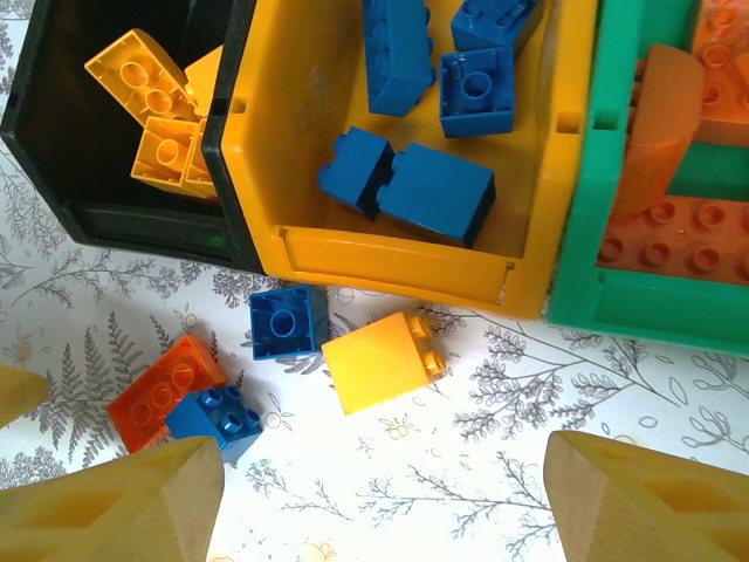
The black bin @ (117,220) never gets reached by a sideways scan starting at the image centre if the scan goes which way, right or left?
right

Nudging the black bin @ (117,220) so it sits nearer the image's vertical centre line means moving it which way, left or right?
right

